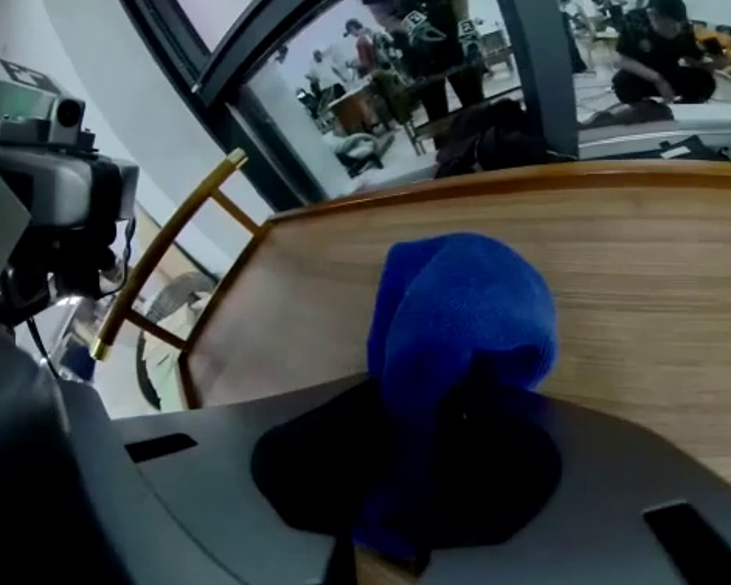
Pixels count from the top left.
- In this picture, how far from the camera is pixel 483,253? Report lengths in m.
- 0.09 m
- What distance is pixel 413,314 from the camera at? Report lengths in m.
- 0.09 m
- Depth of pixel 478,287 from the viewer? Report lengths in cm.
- 8 cm
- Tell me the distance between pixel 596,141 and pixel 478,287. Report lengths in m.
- 0.72 m
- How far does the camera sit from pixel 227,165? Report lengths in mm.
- 348 mm
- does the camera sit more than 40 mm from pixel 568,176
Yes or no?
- Yes
